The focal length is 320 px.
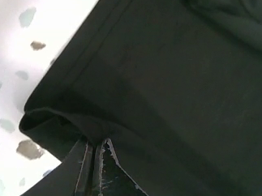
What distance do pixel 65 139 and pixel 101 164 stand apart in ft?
0.341

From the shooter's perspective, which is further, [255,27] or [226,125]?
[226,125]

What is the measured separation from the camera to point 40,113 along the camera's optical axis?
19.8 cm

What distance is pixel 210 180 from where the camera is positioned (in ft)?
0.817

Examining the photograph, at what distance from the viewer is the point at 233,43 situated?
0.741 feet

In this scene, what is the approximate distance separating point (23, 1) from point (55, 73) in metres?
0.048

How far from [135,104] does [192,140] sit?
0.053 m

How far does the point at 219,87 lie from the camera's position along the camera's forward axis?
232mm

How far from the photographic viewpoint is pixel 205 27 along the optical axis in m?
0.218

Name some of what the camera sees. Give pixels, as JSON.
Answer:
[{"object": "black cloth", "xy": [92, 139]}]

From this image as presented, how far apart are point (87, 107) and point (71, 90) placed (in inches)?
0.63

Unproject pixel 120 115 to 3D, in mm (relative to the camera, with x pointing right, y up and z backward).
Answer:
(-7, -12, -218)

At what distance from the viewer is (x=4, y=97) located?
0.197 meters

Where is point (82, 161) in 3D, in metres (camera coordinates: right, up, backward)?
(-0.017, -0.022, -0.109)

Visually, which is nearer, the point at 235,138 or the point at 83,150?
the point at 83,150

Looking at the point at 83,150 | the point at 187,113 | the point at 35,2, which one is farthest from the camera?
the point at 187,113

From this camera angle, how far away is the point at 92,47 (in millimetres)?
203

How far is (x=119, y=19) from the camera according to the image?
0.666ft
